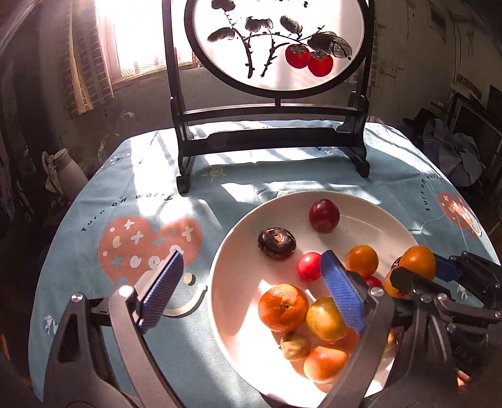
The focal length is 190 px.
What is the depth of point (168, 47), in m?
0.208
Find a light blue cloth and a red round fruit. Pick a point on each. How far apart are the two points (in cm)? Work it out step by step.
Light blue cloth: at (135, 186), depth ≈ 31.4 cm
Red round fruit: at (323, 214), depth ≈ 22.0 cm
Offset across the image ≈ 30.6 cm
Depth offset = 31.4 - 22.0 = 9.4 cm
Total distance = √(offset across the image² + depth offset²) = √(30.6² + 9.4²) = 32.0 cm
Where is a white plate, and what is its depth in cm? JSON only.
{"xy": [243, 274], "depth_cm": 19.6}
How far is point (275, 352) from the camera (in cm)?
13.7
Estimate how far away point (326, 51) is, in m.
0.226
